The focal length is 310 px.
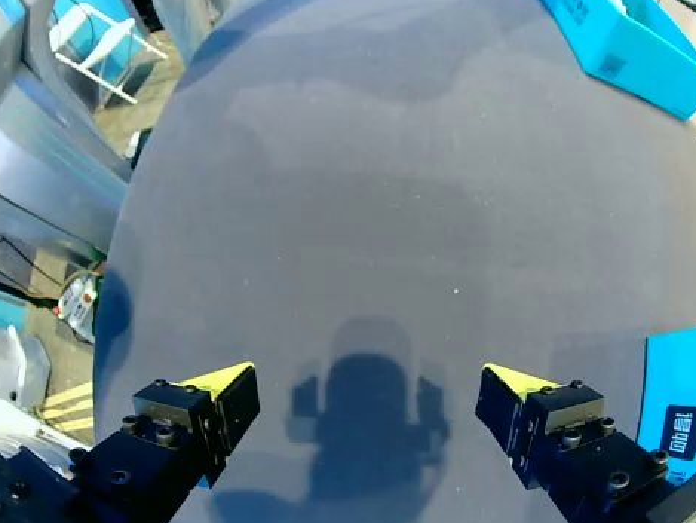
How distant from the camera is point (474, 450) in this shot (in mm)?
224

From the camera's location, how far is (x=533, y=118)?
1.005 feet

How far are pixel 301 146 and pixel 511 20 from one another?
17.59 inches

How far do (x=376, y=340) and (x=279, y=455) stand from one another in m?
0.140

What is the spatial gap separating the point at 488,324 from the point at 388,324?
91mm

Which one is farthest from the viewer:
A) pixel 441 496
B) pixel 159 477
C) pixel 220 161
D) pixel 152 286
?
pixel 220 161

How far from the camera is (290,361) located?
0.857 ft

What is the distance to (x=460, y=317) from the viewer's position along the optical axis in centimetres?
25.7

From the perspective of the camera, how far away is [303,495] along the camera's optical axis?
226mm

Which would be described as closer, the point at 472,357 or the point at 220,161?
the point at 472,357

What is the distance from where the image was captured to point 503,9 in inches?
14.88

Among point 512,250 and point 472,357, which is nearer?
point 472,357

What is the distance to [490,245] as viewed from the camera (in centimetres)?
27.1

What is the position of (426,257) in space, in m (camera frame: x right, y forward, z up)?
(0.070, 0.274, 0.003)

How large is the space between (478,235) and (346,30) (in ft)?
1.174

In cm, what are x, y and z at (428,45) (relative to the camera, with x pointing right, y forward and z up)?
(10.7, 35.2, 30.3)

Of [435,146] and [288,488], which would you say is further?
[435,146]

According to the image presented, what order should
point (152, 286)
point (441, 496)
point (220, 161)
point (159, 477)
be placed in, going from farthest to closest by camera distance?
point (220, 161), point (152, 286), point (441, 496), point (159, 477)

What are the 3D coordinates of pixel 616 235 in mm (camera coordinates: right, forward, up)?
(305, 258, 28)

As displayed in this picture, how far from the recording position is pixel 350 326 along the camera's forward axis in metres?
0.265

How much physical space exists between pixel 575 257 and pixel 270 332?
0.308m

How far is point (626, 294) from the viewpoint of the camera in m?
0.240

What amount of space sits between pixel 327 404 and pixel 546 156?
34.8 cm
